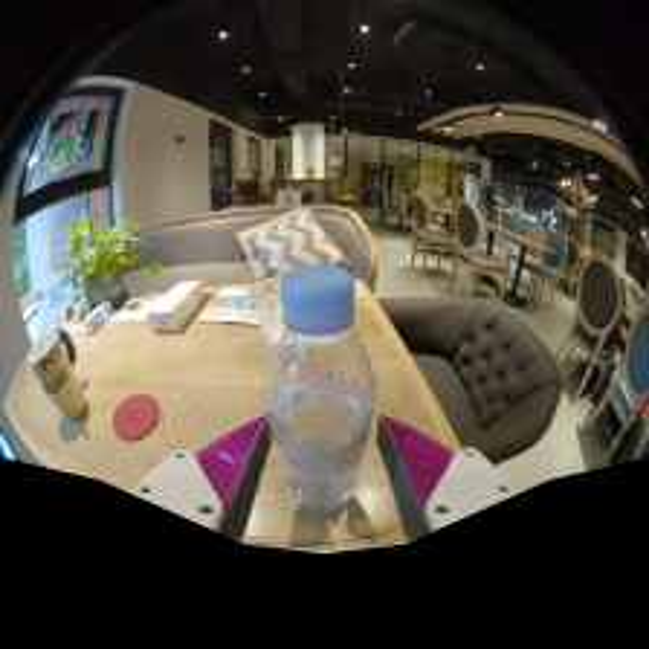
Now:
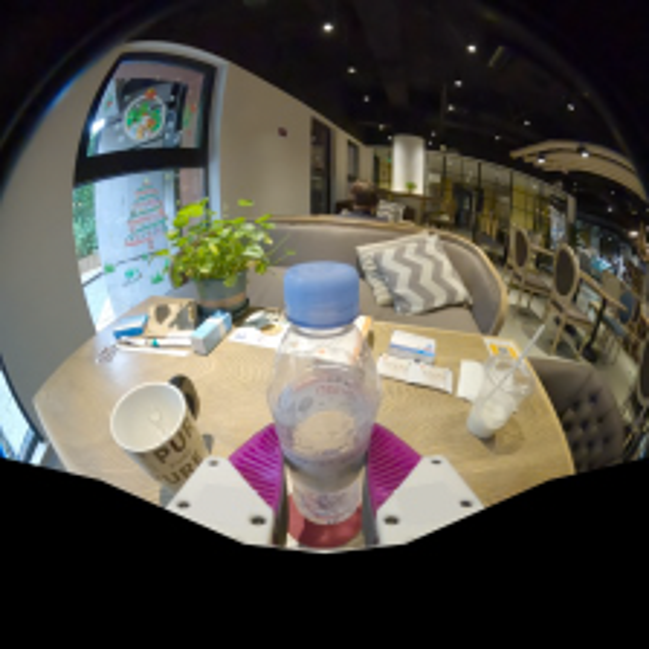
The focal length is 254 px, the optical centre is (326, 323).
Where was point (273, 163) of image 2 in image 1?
[171, 170]
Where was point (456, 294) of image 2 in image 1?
[329, 258]
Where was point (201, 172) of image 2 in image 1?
[105, 191]
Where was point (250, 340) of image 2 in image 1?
[123, 318]
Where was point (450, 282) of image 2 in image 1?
[322, 248]
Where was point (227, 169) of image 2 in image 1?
[128, 184]
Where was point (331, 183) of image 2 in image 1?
[232, 181]
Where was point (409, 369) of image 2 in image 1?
[229, 313]
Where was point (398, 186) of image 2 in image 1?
[298, 174]
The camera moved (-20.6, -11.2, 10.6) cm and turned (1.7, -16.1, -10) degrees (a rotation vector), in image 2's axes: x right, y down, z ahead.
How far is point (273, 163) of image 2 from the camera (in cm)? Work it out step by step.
Same point in image 1: (171, 170)
Lens distortion: too large to triangulate
Estimated depth ≈ 223.8 cm
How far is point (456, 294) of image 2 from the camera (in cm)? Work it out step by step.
Same point in image 1: (329, 258)
Lens distortion: too large to triangulate
Estimated depth ≈ 110.5 cm
